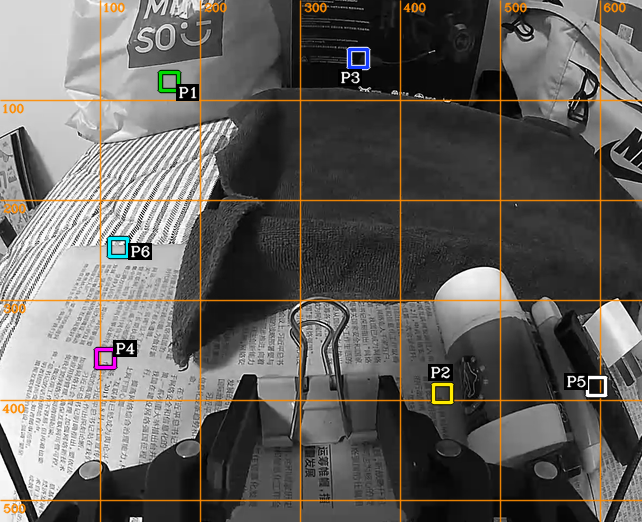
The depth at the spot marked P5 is 98mm.
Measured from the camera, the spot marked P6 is 171mm away.
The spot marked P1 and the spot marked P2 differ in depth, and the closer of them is the spot marked P2.
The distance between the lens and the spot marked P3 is 315mm.
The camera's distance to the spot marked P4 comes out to 123mm.
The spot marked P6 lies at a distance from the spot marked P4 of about 73mm.
